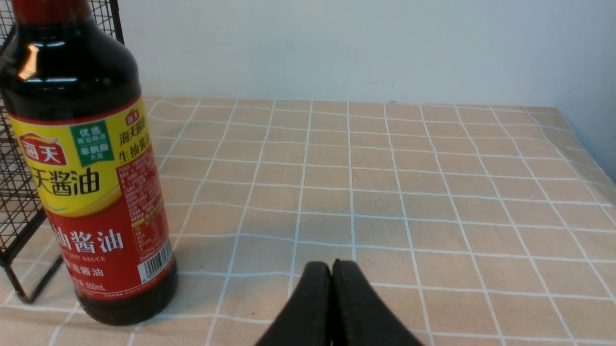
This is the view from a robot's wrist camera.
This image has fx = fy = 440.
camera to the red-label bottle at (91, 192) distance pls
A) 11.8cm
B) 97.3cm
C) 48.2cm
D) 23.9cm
D)
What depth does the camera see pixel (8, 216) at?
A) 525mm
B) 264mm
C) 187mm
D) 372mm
D)
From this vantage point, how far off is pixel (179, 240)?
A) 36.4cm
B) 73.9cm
A)
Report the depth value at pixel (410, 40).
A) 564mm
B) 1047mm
A)
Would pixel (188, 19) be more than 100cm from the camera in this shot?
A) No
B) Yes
A)
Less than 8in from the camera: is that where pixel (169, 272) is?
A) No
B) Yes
A)
